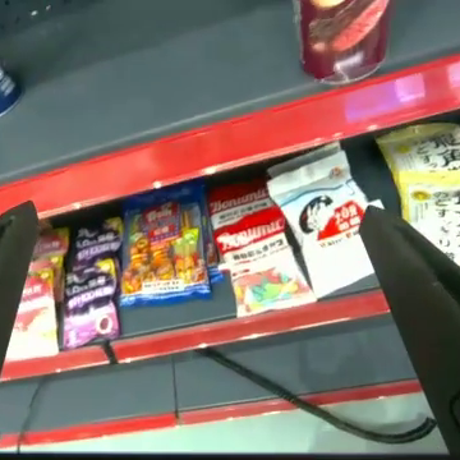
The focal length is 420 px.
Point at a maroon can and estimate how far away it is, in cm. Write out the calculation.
Pixel: (343, 26)
Edges: (300, 42), (386, 42)
Size in the image = 386 - 300 = 86 px
Actual size: about 5.9 cm
Distance from the camera = focal length * actual size / size in the image = 420 * 5.9 / 86 = 28.8 cm
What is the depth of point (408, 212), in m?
0.654
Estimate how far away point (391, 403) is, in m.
0.943
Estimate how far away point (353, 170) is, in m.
0.744
